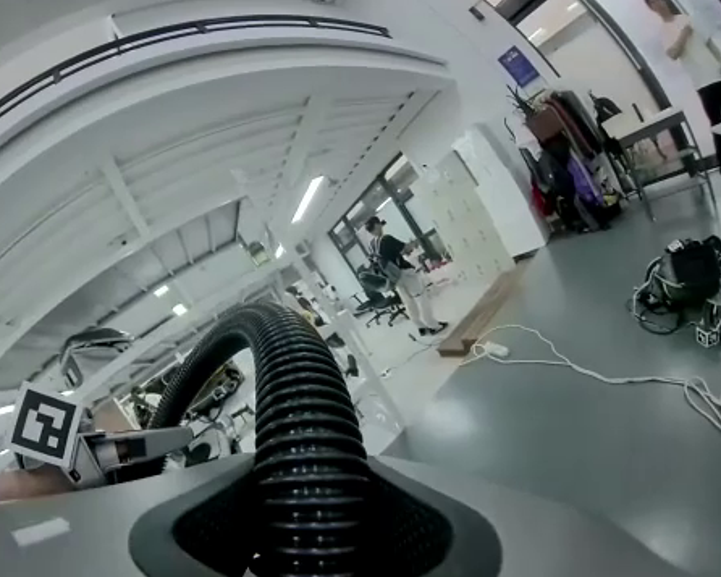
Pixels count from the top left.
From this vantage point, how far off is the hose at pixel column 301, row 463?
About 0.2 feet.
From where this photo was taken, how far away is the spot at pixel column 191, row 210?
3.4 feet, roughly.
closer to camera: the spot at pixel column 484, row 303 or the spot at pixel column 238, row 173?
I'd say the spot at pixel column 238, row 173.
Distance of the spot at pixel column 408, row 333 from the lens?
Somewhere near 12.1 feet.
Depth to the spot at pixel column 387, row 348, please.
Estimated at 11.8 feet.
